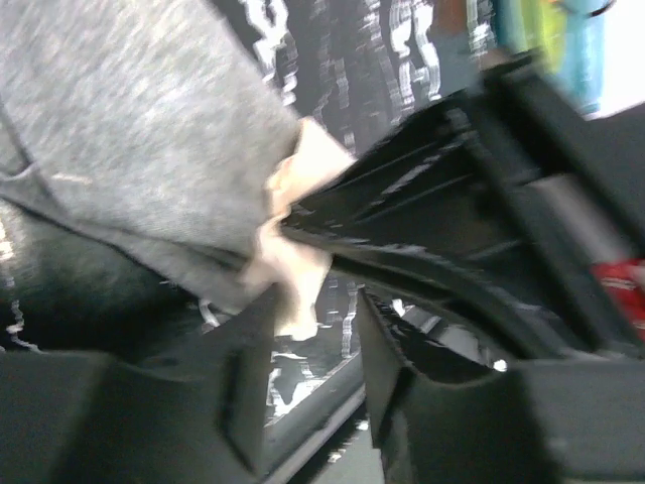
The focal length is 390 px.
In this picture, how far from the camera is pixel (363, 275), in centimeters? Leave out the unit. 15.3
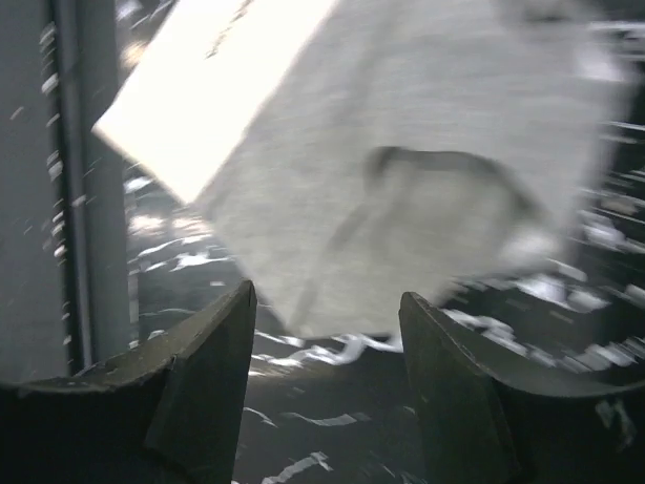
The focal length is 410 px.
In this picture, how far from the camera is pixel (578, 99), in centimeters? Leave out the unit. 23.9
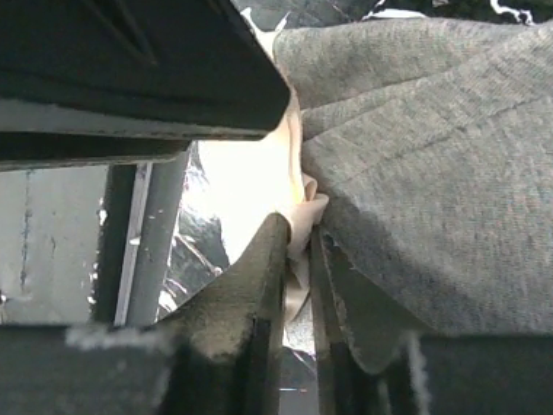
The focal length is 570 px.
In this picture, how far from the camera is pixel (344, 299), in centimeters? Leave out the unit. 9.4
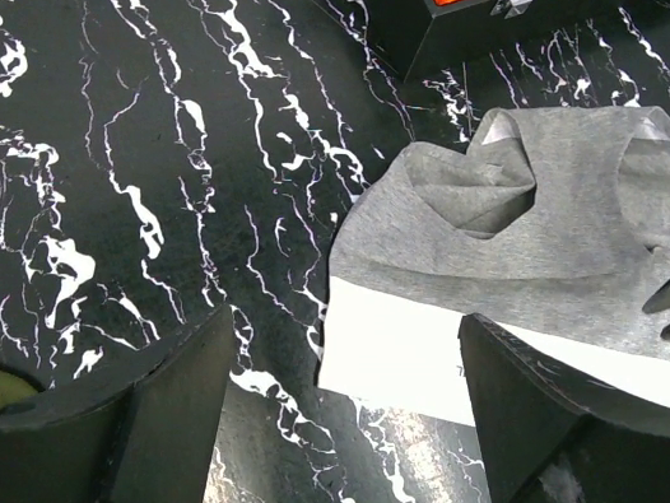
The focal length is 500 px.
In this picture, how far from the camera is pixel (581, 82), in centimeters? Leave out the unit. 39.7
